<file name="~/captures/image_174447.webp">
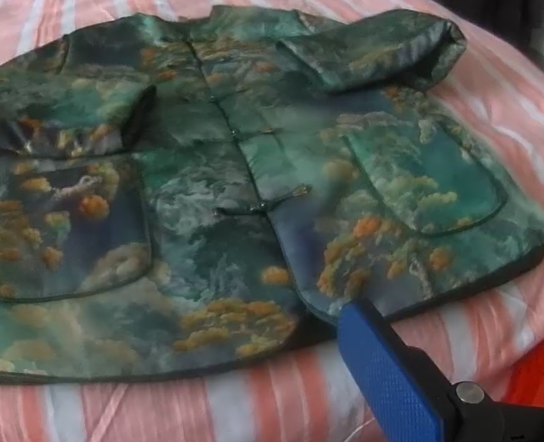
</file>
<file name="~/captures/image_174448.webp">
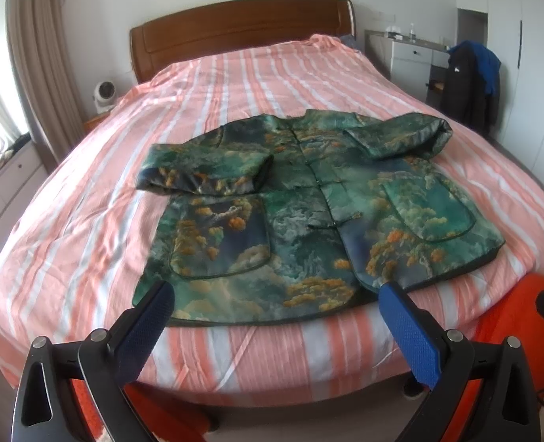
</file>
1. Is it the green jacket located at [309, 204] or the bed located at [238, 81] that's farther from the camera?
the bed
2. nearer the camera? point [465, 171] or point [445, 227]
point [445, 227]
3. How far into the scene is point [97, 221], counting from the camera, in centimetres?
~40.2 centimeters
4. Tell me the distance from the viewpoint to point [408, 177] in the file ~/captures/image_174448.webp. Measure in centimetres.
~34.6 centimeters
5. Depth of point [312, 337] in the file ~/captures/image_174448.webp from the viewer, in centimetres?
~23.3 centimeters
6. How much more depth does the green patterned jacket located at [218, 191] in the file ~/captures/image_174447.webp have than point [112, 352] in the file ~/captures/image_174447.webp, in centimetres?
~8.9 centimeters
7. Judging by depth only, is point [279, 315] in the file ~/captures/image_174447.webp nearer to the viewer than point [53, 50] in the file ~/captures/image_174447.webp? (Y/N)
Y
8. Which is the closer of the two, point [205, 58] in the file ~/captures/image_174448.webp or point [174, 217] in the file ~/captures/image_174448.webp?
point [174, 217] in the file ~/captures/image_174448.webp
